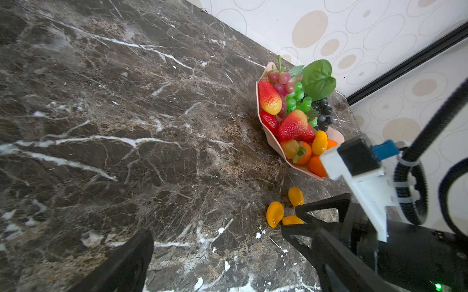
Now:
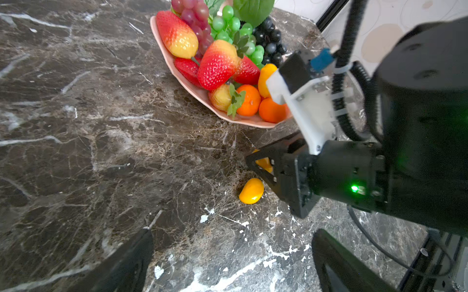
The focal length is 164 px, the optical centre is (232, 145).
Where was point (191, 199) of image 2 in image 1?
[251, 217]
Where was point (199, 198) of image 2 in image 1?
[256, 218]
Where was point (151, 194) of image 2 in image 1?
[227, 203]
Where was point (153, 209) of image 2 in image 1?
[228, 215]
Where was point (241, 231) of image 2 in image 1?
[282, 256]
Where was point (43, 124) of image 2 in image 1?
[173, 133]
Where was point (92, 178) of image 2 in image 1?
[195, 180]
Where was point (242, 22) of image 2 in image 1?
[305, 95]
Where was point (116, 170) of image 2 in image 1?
[209, 178]
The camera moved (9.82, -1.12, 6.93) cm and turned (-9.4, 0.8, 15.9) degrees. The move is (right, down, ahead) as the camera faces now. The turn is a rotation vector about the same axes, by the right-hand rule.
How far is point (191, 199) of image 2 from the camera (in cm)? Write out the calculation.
In image 1: (251, 217)
Lens distortion: small, but non-square pixels can throw off triangulation
Depth ~ 20.1 cm
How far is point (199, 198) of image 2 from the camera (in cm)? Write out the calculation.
In image 1: (256, 218)
Lens distortion: small, but non-square pixels can throw off triangulation
Depth ~ 20.5 cm
